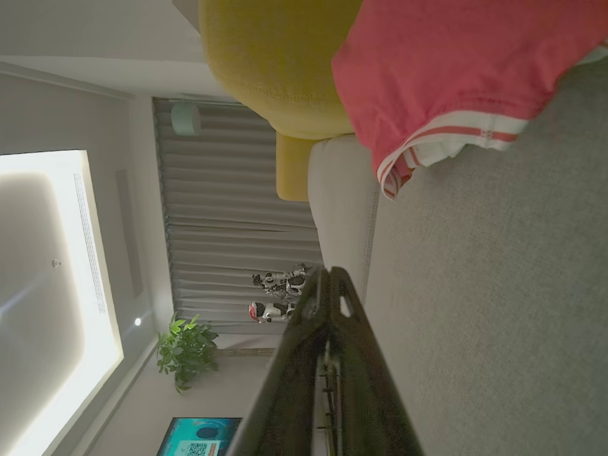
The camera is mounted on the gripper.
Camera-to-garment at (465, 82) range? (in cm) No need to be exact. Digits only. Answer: 15
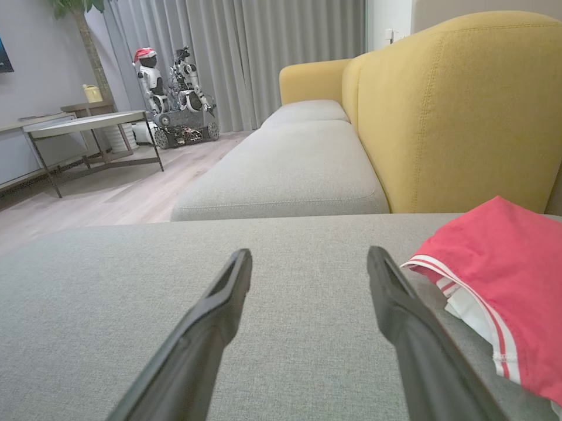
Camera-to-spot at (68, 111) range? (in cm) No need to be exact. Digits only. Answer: 274
